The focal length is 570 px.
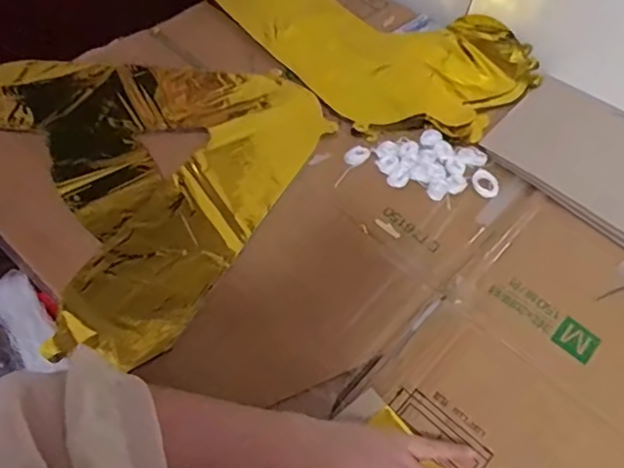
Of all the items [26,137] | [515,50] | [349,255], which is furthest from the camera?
[515,50]

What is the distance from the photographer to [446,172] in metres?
0.600

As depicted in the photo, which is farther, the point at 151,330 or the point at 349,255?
the point at 349,255

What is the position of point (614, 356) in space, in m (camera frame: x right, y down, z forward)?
(0.258, 0.105, 0.509)

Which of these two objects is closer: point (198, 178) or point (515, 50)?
point (198, 178)

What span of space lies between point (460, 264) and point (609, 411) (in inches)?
6.56

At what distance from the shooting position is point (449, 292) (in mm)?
530

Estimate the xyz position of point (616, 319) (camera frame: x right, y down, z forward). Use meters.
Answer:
(0.271, 0.076, 0.530)

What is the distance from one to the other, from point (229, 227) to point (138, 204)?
0.308 ft

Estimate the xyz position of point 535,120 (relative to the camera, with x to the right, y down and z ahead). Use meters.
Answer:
(0.247, -0.126, 0.656)

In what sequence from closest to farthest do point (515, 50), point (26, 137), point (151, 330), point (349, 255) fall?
point (151, 330)
point (349, 255)
point (26, 137)
point (515, 50)

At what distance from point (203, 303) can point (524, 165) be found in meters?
0.370

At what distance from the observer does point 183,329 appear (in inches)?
18.77

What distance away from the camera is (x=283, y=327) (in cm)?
49.2

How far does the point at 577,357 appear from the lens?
0.506m

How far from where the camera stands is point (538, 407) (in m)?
0.477

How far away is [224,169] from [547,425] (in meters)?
0.366

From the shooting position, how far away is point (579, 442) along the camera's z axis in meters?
0.463

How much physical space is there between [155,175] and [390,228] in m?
0.237

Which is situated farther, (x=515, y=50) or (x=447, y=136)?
(x=515, y=50)

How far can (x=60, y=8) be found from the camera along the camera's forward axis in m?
1.037

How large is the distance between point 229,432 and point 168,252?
19.7 centimetres

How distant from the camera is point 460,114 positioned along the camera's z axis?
64.8 centimetres
